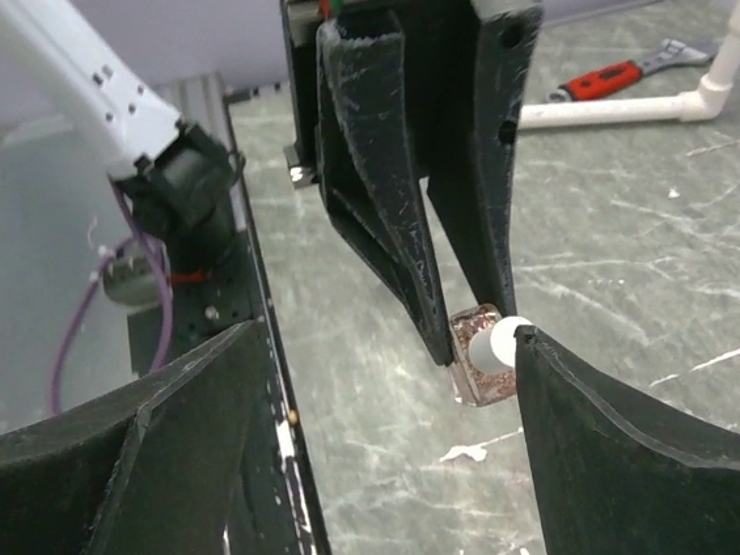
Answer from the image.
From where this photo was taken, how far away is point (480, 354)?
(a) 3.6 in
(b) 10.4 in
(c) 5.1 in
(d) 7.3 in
(d)
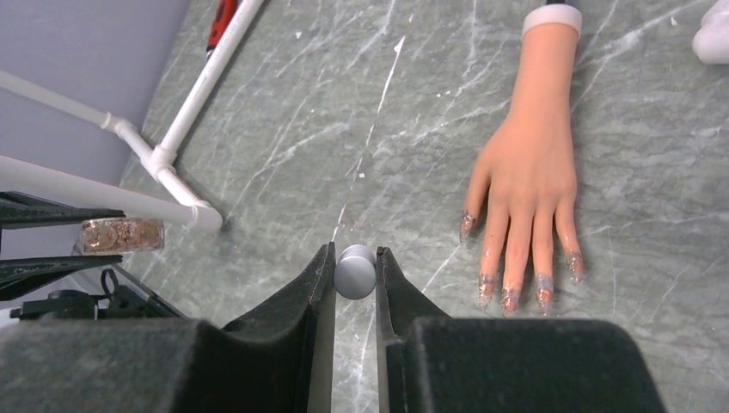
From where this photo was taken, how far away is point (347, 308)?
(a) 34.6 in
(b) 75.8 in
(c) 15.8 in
(c)
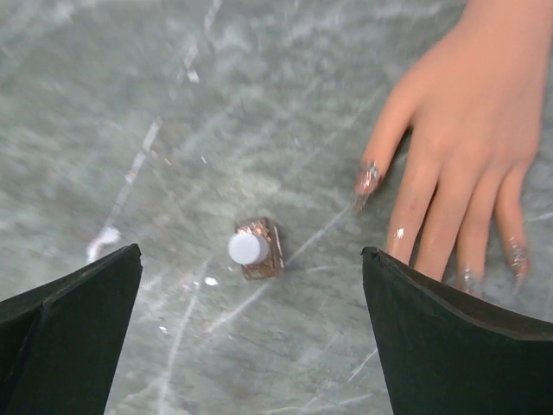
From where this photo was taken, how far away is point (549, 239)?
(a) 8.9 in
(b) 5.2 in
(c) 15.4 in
(a)
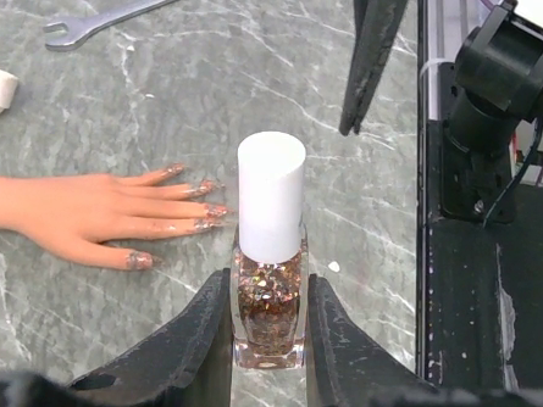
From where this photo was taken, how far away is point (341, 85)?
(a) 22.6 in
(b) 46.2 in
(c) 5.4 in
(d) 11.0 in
(a)
